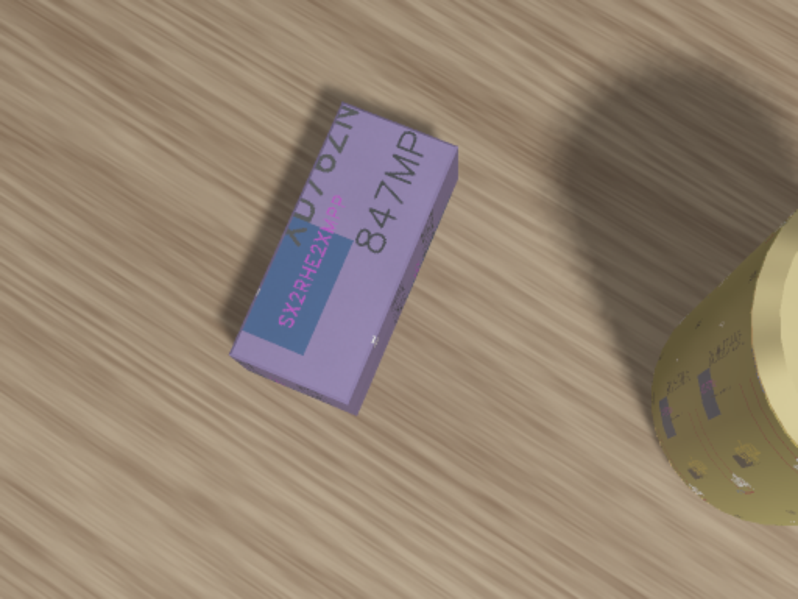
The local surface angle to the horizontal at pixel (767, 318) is 45 degrees.
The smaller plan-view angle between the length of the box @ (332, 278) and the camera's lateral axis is 67 degrees.
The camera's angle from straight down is 12 degrees.
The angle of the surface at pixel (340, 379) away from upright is 90 degrees.
